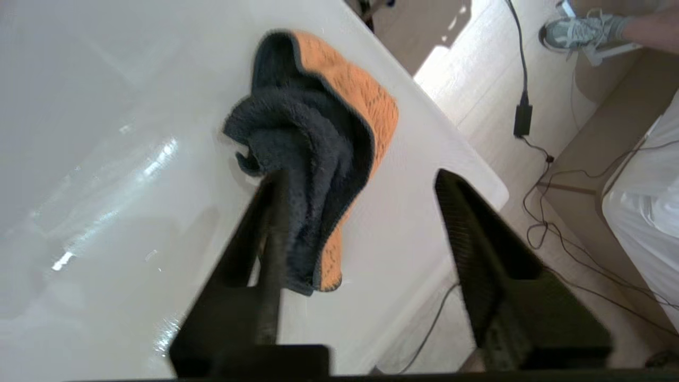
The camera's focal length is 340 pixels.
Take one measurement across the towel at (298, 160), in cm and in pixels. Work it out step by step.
Physical size: about 9.2 cm
Edges: (226, 135), (365, 185)
Size in pixels = sqrt((365 - 226)^2 + (185 - 135)^2) = 148 px
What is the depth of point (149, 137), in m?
0.217
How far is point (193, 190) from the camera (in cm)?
22.8
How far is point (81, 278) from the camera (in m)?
0.221
